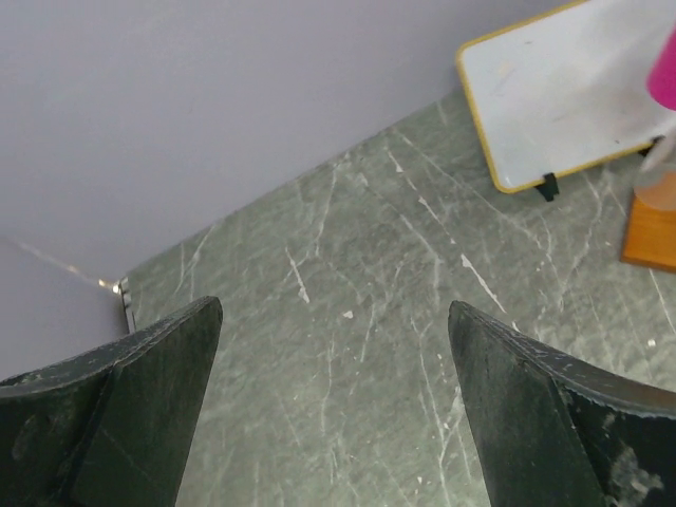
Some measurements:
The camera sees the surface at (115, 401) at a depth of 3.2 inches.
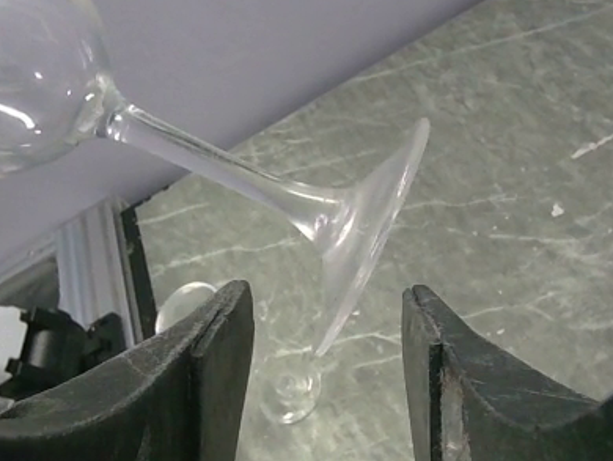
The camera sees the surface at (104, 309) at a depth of 29.9 inches.
